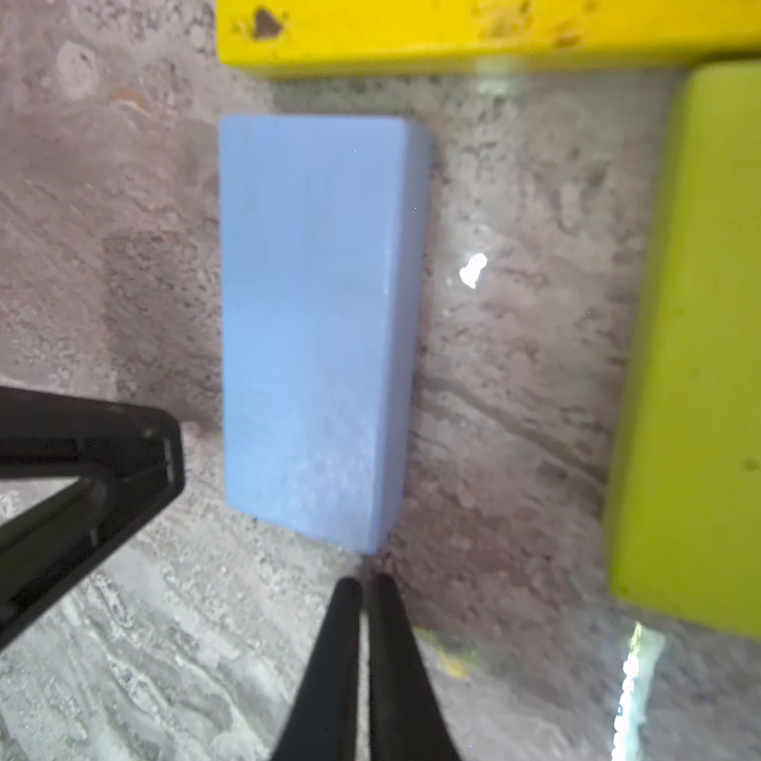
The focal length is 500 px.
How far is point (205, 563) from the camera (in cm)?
11.4
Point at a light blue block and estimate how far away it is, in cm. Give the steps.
Position in the image: (322, 178)
Endpoints: (321, 539), (326, 117)
Size in pixels = √((326 - 321)² + (539 - 117)²) = 422 px
Physical size ≈ 5.9 cm
Depth = focal length × physical size / size in pixels = 500 × 5.9 / 422 = 7.0 cm
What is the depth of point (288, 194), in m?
0.070
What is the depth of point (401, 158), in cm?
6.3
